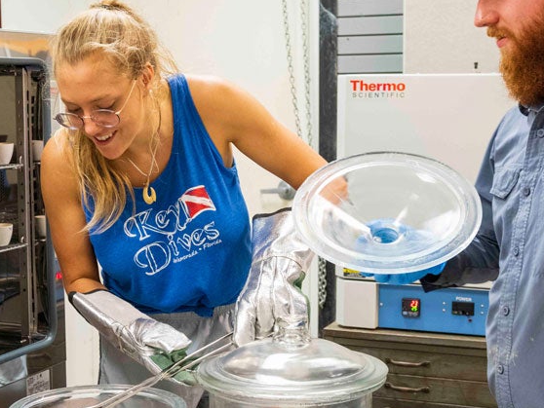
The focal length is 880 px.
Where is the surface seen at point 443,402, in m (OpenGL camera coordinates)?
(0.64, -0.75, -3.35)

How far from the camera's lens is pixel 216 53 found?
4470mm

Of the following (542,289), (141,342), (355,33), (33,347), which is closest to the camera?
(542,289)

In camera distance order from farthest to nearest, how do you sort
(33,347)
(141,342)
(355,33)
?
(355,33), (33,347), (141,342)

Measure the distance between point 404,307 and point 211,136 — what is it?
153 centimetres

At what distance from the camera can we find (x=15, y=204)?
103 inches

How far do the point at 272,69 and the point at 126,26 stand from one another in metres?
2.52

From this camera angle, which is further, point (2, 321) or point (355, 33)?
point (355, 33)

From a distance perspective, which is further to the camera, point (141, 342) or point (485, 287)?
point (485, 287)

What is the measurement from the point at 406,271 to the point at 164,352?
1.70ft

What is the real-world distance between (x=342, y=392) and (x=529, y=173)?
54 cm

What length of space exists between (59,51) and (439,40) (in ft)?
6.48

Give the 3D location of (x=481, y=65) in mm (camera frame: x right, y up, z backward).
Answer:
(789, 523, -3404)

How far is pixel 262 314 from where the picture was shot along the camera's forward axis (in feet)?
6.01

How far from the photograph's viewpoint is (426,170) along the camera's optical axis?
1648 mm

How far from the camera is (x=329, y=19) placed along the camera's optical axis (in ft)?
13.6

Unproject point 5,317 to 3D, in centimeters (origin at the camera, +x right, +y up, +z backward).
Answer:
(-81, -35, -261)

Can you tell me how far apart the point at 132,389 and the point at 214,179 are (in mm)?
726

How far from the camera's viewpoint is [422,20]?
3.45m

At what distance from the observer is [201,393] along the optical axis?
6.92 feet

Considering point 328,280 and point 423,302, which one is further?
point 328,280

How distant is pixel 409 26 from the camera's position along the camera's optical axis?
3472 mm

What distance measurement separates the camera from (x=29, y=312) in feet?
8.63
